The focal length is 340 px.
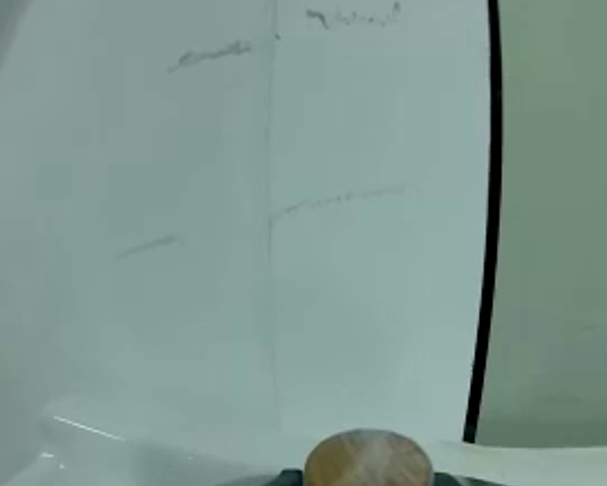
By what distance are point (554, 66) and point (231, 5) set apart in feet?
0.51

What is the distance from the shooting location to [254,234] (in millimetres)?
157

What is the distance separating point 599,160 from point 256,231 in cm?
16.4

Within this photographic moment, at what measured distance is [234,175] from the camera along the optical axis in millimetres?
160

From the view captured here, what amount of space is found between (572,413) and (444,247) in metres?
0.13

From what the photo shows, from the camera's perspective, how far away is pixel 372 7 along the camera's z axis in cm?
13.4

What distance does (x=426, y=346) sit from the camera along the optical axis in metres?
0.13

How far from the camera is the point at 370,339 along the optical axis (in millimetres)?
139

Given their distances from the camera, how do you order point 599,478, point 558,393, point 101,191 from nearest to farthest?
point 599,478 < point 558,393 < point 101,191

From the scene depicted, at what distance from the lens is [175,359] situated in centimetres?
17.9

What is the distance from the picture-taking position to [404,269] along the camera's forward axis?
0.13 meters

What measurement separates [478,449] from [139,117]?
241mm

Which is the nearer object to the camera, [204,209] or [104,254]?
[204,209]

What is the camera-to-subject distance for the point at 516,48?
132 millimetres

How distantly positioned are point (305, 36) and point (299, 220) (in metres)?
0.08

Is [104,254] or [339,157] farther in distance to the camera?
[104,254]

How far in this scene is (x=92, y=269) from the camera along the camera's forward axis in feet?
0.65

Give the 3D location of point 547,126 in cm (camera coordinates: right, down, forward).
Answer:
(10.9, -5.8, 13.1)

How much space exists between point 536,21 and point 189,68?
0.17 meters

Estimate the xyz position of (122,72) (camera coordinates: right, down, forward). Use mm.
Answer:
(-105, -99, 183)

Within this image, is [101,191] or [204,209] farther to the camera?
[101,191]

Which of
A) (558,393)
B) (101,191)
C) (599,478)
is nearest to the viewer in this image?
(599,478)

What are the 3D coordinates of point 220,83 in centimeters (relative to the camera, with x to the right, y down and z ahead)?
(-4.0, -7.6, 16.1)
